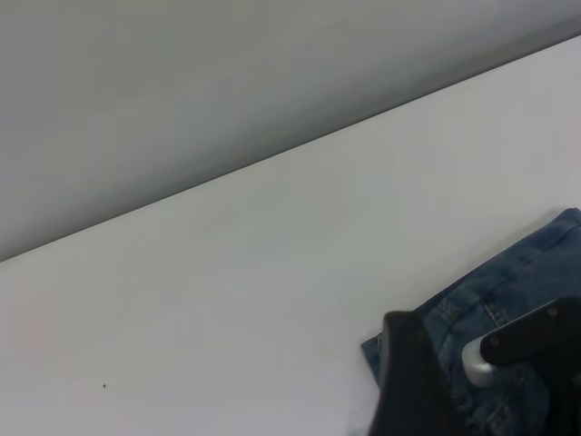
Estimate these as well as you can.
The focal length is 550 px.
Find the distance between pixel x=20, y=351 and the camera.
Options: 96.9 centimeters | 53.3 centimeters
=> 53.3 centimeters
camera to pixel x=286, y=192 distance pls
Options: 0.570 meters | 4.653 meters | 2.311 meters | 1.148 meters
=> 0.570 meters
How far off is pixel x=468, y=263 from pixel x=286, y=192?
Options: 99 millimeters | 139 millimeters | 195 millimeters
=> 195 millimeters
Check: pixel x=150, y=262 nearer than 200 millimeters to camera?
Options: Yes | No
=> No
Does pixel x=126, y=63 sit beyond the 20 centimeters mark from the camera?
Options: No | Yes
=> Yes
